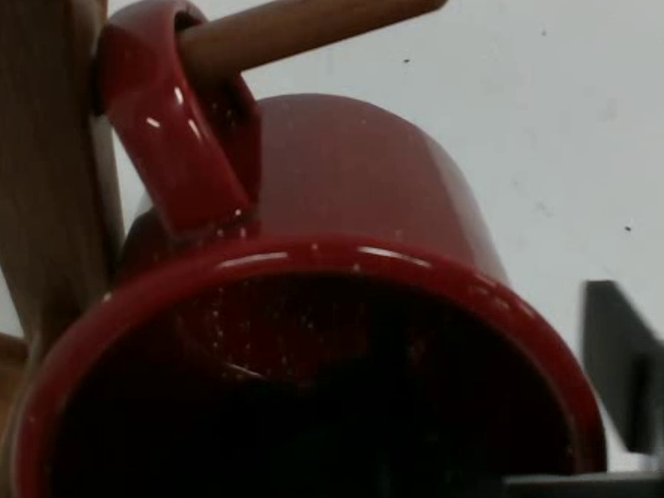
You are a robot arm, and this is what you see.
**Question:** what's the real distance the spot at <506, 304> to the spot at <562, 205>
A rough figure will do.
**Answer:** ~14 inches

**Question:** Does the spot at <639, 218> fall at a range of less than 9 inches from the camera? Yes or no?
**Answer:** no

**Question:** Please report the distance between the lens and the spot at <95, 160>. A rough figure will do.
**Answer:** ~6 inches

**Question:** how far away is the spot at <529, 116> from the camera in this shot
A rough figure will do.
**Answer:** ~20 inches

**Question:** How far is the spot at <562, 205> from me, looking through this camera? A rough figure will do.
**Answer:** ~19 inches

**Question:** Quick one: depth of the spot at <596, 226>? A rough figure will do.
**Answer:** ~19 inches

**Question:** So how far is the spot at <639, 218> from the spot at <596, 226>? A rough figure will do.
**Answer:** ~1 inch

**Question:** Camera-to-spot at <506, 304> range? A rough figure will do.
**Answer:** ~5 inches

